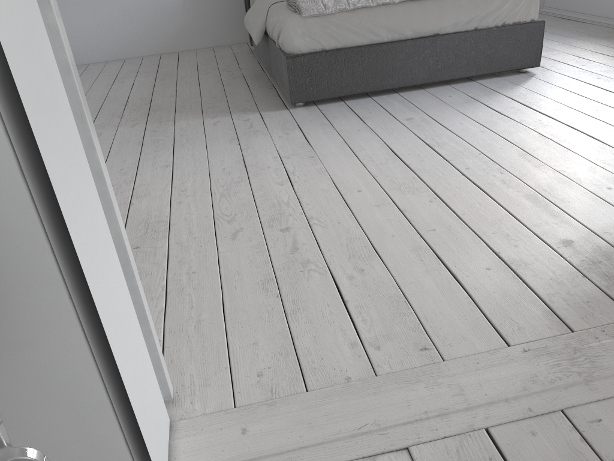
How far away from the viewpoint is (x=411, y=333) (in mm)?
1402

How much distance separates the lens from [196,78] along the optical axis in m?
4.21

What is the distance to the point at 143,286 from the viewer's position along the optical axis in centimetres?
172

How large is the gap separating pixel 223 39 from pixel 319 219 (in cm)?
396

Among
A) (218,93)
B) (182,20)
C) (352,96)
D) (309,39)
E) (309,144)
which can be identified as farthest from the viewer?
(182,20)

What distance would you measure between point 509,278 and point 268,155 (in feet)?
4.58

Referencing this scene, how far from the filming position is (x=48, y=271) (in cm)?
75

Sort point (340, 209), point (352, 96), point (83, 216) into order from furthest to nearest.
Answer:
point (352, 96)
point (340, 209)
point (83, 216)

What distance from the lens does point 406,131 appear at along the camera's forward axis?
2732 millimetres

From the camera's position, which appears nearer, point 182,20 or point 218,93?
point 218,93

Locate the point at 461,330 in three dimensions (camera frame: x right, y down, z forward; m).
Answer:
(0.41, 0.27, 1.40)

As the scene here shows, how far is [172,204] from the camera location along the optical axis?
2223 millimetres

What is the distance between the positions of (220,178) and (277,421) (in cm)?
143

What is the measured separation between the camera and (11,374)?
822 millimetres

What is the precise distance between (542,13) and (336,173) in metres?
4.09

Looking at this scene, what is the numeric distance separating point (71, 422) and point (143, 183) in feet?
5.53

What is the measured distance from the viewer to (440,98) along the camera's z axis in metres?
3.16

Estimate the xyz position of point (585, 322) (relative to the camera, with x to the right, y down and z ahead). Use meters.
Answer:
(0.72, 0.24, 1.38)

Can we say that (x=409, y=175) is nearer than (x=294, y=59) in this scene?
Yes

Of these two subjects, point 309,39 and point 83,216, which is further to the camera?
point 309,39

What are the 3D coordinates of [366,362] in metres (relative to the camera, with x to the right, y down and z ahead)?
(0.15, 0.33, 1.33)

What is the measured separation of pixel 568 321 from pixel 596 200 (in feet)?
2.43

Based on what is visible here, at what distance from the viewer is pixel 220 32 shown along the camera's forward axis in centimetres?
533
